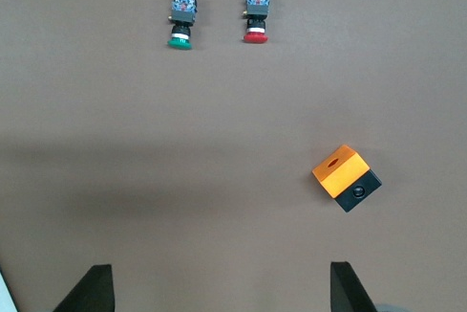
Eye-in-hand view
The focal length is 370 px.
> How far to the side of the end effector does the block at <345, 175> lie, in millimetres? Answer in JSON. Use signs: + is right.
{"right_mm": 162}
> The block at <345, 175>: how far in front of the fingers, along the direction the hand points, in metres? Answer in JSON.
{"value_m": 0.387}
